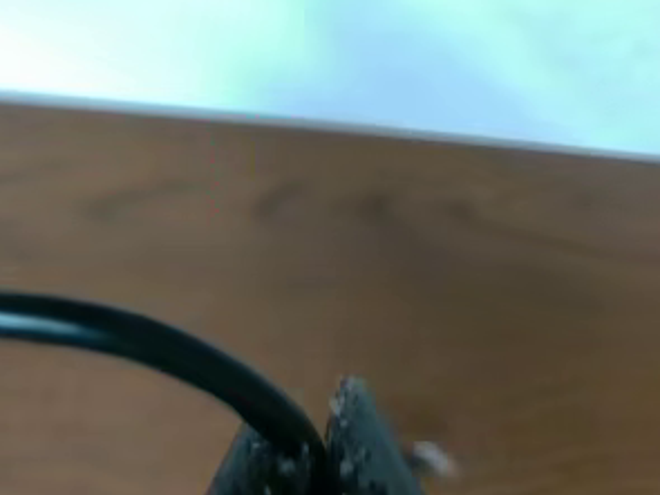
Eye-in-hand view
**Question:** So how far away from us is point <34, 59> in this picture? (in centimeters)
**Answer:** Around 56.5 cm

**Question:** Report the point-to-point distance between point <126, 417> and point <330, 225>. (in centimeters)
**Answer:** Around 21.8 cm

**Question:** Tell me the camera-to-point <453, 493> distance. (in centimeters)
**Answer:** Around 51.7 cm

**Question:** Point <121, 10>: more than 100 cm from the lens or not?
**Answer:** No

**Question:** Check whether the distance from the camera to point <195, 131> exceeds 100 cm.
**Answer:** No

